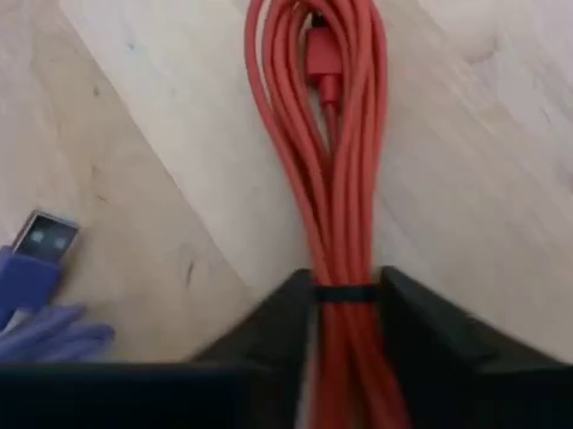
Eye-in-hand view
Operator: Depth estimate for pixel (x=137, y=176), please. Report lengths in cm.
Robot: roughly 11.1 centimetres
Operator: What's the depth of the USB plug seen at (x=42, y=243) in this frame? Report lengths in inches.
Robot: roughly 4.0 inches
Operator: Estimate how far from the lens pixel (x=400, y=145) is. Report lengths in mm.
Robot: roughly 104 millimetres
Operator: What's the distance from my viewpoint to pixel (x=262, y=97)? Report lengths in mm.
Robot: roughly 97 millimetres
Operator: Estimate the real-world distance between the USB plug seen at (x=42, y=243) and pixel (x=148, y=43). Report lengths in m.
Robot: roughly 0.063 metres
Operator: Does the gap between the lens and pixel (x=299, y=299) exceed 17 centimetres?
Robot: no
